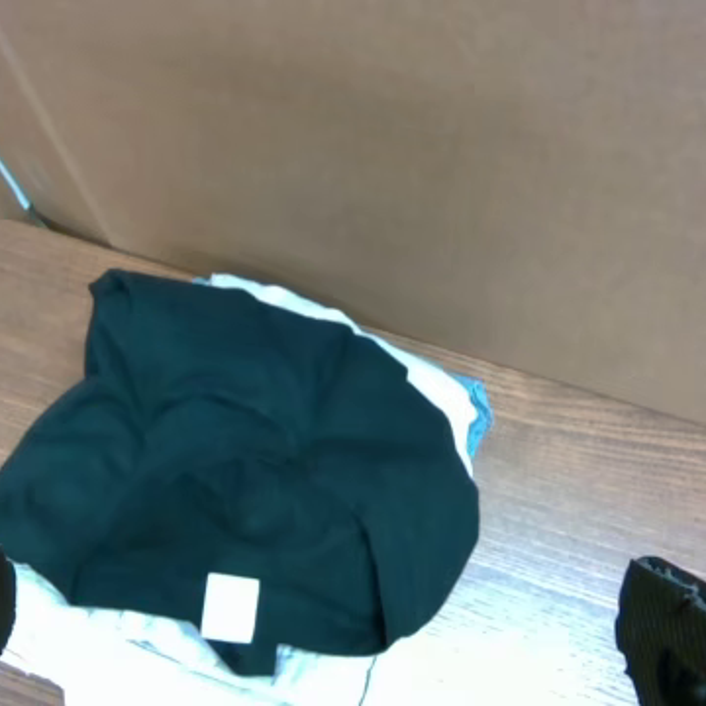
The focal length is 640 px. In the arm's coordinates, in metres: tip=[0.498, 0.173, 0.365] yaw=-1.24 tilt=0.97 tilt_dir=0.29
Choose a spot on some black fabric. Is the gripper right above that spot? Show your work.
Black fabric: pixel (242, 453)
Where the gripper would land: (286, 673)
Gap right in the image: about -0.031 m
Gap up in the image: about 0.115 m
Image right, in the arm's axes = (cos(yaw), sin(yaw)) = (cos(-1.24), sin(-1.24)) = (0.325, -0.946)
Image up, in the arm's axes = (-sin(yaw), cos(yaw)) = (0.946, 0.325)
Move = gap right * image right + gap up * image up = -0.031 * (0.325, -0.946) + 0.115 * (0.946, 0.325) = (0.099, 0.067) m
Target = tip + move = (0.498, 0.173) + (0.099, 0.067) = (0.597, 0.240) m
Distance to move = sqrt(0.099^2 + 0.067^2) = 0.120 m
Lined up (within 0.02 m)? 0.120 >= 0.02, so no
